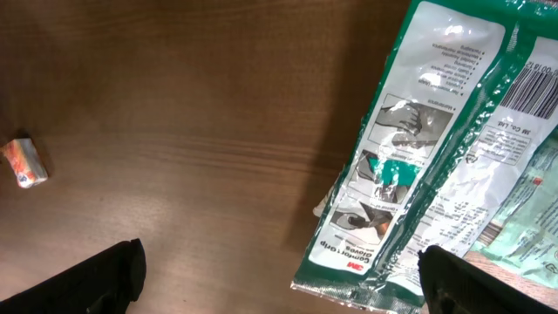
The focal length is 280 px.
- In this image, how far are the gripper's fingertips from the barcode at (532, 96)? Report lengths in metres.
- Roughly 0.224 metres.
